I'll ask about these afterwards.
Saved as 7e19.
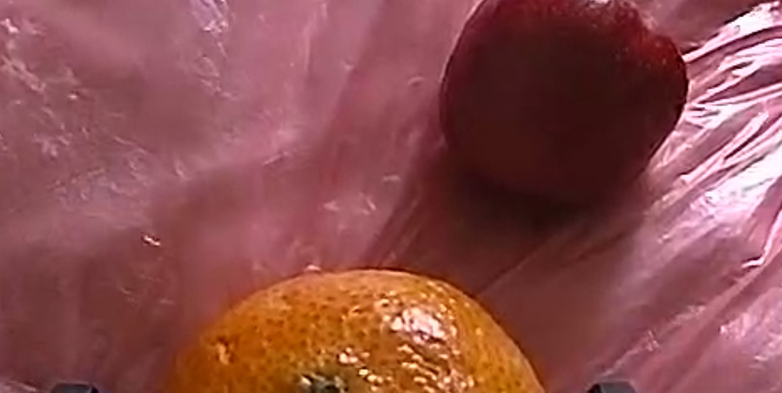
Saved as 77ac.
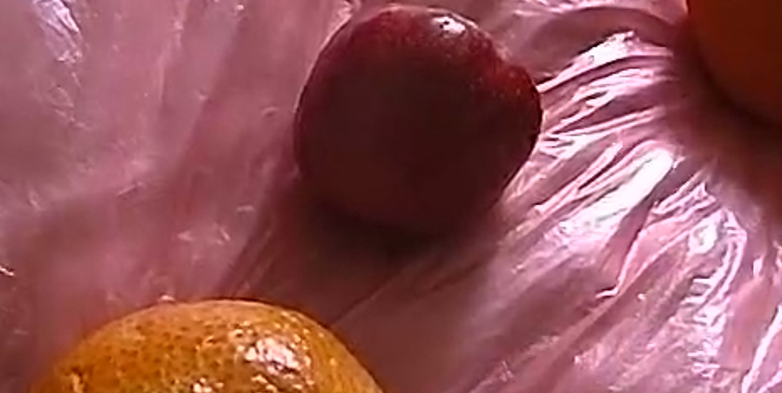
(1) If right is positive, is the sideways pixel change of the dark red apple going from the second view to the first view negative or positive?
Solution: positive
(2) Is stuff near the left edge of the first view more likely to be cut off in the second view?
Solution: yes
